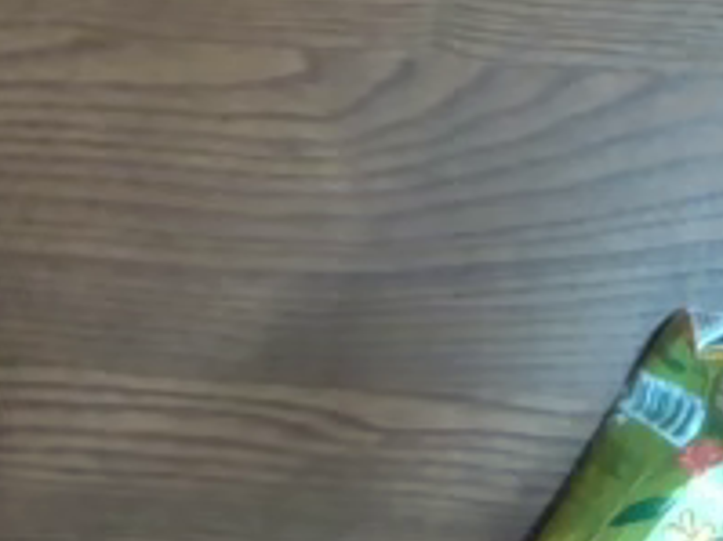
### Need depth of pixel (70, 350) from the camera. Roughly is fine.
18 inches

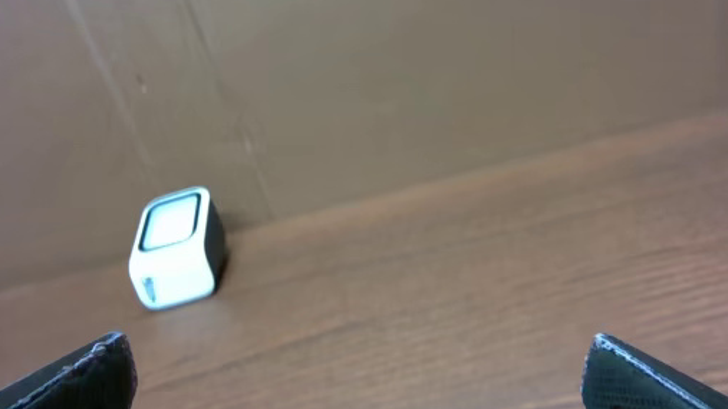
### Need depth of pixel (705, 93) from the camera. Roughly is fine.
24 inches

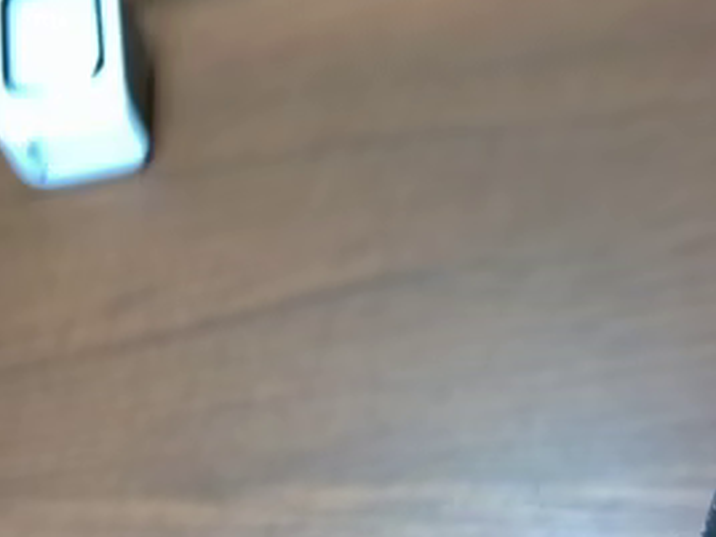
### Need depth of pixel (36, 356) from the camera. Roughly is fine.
20 inches

